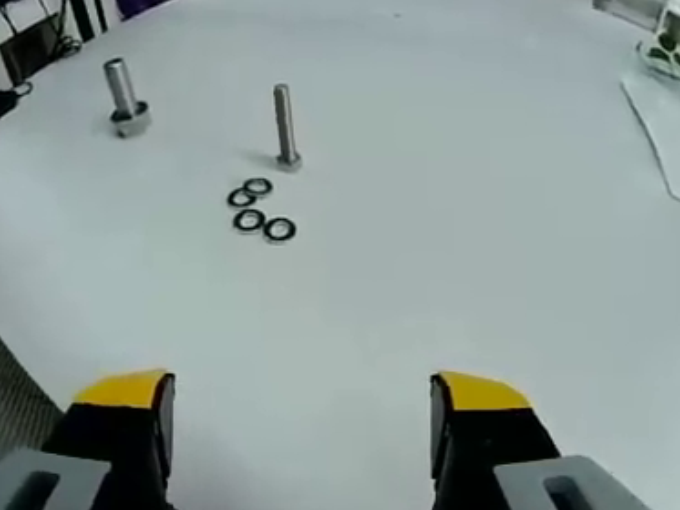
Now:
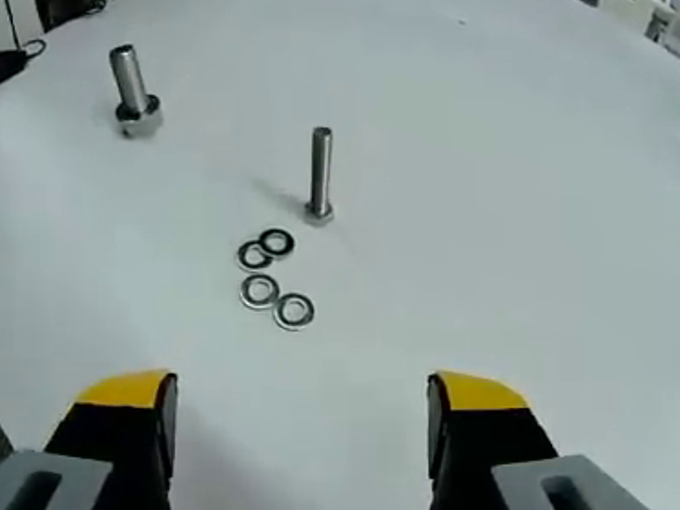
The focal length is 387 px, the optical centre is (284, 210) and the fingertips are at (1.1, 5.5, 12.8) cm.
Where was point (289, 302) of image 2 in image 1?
[274, 224]
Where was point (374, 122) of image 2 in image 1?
[336, 107]
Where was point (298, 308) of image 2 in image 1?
[282, 228]
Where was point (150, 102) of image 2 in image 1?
[139, 107]
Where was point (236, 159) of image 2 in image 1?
[217, 137]
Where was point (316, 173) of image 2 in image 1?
[281, 127]
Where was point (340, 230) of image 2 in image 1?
[310, 174]
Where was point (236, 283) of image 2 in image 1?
[228, 220]
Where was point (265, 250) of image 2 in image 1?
[250, 192]
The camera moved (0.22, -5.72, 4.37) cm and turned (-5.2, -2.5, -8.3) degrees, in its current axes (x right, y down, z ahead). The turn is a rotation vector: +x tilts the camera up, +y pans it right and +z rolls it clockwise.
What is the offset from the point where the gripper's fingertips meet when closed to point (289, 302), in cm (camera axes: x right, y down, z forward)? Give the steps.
Same point in image 1: (274, 224)
Lens distortion: small
Corrected for the turn = (274, 224) rotated by (5.2, 2.5, 8.3) degrees = (291, 189)
Shift in y = 189 - 302 = -113 px
Pixels from centre = 189 - 210 = -21 px
Depth = (focal length · move down - pixels from centre · move ahead) / shift = (387 · (-5.72) - (-21) · 4.37) / (-113) = (-2213.64 - (-91.77)) / (-113) = -2121.87 / (-113) = 18.8 cm
Right of the camera = (x - centre x) · depth / focal length = (289 - 284) · 18.8 / 387 = 0.2 cm
Down from the camera = (y - centre y) · depth / focal length = (302 - 210) · 18.8 / 387 = 4.5 cm
From the fingertips = (right, down, depth) - fingertips = (0.2, 4.5, 18.8) - (1.1, 5.5, 12.8) = (-0.9, -1.0, 6.0) cm
Between the fingers? no
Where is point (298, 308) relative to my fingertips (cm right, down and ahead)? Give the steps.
Same point in image 1: (282, 228)
Lens distortion: small
Corrected for the turn = (282, 228) rotated by (5.2, 2.5, 8.3) degrees = (299, 194)
Shift in y = 194 - 308 = -114 px
Pixels from centre = 194 - 210 = -16 px
Depth = (focal length · move down - pixels from centre · move ahead) / shift = (387 · (-5.72) - (-16) · 4.37) / (-114) = (-2213.64 - (-69.92)) / (-114) = -2143.72 / (-114) = 18.8 cm
Right of the camera = (x - centre x) · depth / focal length = (298 - 284) · 18.8 / 387 = 0.7 cm
Down from the camera = (y - centre y) · depth / focal length = (308 - 210) · 18.8 / 387 = 4.8 cm
From the fingertips = (right, down, depth) - fingertips = (0.7, 4.8, 18.8) - (1.1, 5.5, 12.8) = (-0.4, -0.7, 6.0) cm
Between the fingers? no
